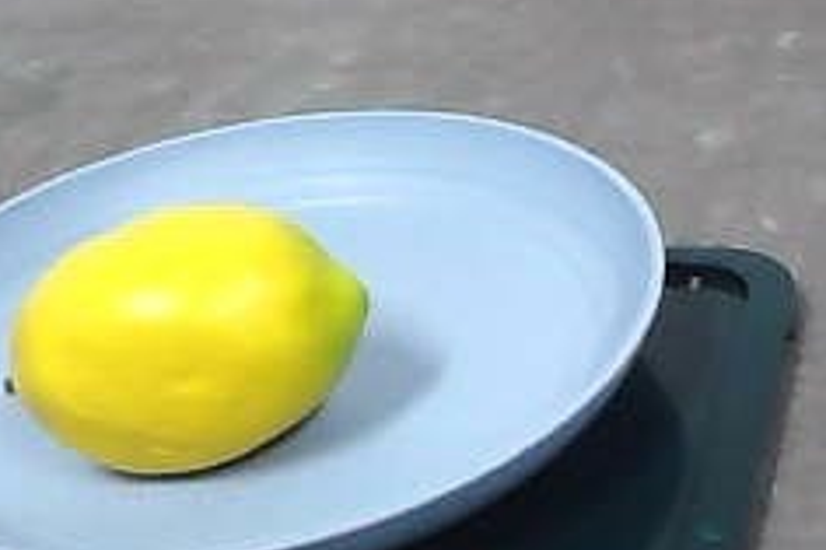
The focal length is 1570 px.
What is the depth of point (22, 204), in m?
0.435
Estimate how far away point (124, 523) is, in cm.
34.9
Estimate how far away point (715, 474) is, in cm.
34.8
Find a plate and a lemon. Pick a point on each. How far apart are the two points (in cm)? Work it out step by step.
Plate: pixel (505, 253), depth: about 42.0 cm
Lemon: pixel (187, 331), depth: about 33.6 cm
Gap across the image: about 6.7 cm
Depth gap = 42.0 - 33.6 = 8.4 cm
Distance = sqrt(gap across the image^2 + depth gap^2) = sqrt(6.7^2 + 8.4^2) = 10.7 cm
